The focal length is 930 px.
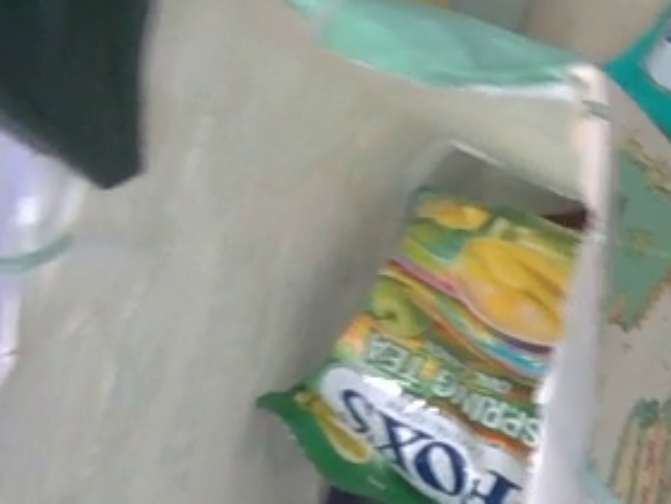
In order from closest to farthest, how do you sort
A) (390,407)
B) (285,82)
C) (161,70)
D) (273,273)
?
(161,70)
(285,82)
(390,407)
(273,273)

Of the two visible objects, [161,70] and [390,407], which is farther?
[390,407]

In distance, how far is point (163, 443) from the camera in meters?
0.325

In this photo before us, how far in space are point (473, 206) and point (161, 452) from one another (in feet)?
0.490

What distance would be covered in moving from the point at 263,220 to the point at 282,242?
0.056ft

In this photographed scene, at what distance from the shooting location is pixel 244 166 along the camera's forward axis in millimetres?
317

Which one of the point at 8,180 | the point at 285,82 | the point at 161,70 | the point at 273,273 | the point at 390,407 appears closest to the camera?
the point at 161,70

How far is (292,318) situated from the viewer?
0.373 meters

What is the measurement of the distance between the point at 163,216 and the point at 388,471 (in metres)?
0.121

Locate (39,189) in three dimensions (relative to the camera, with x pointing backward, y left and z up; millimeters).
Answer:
(-259, 80, 16)

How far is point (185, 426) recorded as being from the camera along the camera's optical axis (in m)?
0.332

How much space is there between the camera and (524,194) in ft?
1.388

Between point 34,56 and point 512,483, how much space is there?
0.665 feet

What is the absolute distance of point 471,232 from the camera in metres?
0.354

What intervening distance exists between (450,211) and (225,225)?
0.296ft

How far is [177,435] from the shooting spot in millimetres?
330

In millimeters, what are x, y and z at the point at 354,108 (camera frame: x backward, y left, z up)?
(-341, -7, 50)

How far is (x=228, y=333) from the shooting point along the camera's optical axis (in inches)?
13.45

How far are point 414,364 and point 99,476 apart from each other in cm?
11.6

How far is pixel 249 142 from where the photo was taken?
312 mm

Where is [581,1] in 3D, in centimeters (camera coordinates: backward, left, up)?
(-43.0, -11.1, 11.1)

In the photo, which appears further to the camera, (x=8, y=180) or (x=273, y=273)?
(x=8, y=180)

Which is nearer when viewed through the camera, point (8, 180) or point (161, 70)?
point (161, 70)
